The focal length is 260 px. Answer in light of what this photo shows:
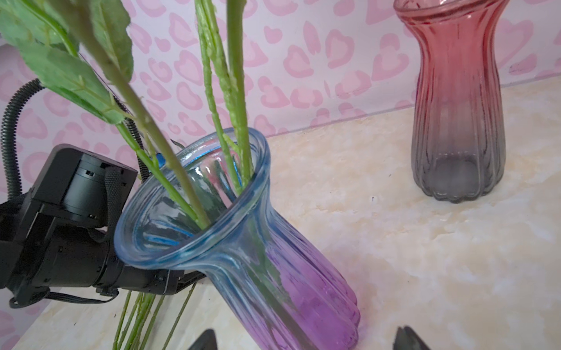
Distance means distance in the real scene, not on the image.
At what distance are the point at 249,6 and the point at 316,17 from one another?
0.427 feet

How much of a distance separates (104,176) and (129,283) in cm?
11.5

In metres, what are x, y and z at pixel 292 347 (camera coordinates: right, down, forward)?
(0.010, 0.131, 0.203)

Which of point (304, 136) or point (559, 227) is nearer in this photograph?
point (559, 227)

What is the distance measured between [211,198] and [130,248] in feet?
0.217

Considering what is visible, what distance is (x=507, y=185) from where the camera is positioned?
0.963 ft

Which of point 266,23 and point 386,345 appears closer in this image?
point 386,345

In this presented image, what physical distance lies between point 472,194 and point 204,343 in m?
0.328

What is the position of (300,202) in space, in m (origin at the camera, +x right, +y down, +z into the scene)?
(0.036, 0.045, 0.439)

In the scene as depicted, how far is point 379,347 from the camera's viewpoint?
0.240 meters

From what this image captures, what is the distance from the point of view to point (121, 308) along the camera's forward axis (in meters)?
0.458

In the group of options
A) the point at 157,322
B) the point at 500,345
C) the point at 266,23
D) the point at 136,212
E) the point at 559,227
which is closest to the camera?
the point at 136,212

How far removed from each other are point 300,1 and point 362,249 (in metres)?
0.414

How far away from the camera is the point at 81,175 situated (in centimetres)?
26.2

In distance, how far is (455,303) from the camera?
23.6 cm

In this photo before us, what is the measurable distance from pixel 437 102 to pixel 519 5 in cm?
28.2

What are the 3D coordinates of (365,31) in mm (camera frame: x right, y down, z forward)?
(154, -239, 474)

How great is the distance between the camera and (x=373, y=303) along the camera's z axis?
0.272 m

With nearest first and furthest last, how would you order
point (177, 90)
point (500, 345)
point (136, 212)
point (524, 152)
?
point (136, 212), point (500, 345), point (524, 152), point (177, 90)

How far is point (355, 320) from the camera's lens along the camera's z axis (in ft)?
0.798

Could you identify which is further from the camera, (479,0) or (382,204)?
(382,204)

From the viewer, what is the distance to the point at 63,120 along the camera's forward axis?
2.349ft

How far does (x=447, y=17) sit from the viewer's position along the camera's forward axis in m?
0.197
